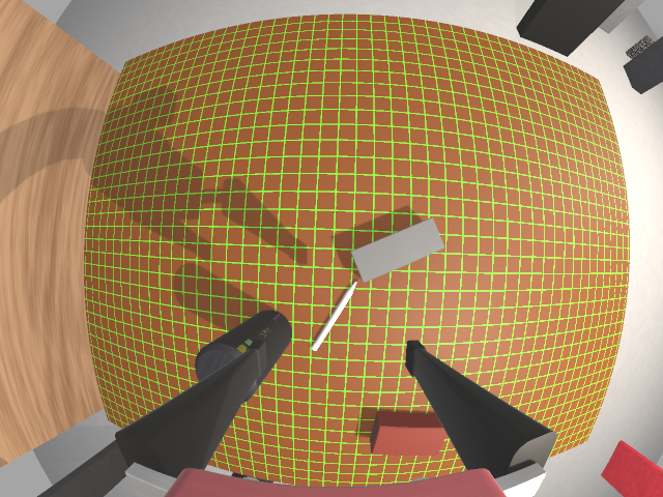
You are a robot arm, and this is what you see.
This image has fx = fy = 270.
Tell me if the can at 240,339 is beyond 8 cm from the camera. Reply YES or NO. YES.
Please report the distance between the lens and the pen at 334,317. 29.4 cm.
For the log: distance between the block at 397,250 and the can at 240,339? 16.6 cm.
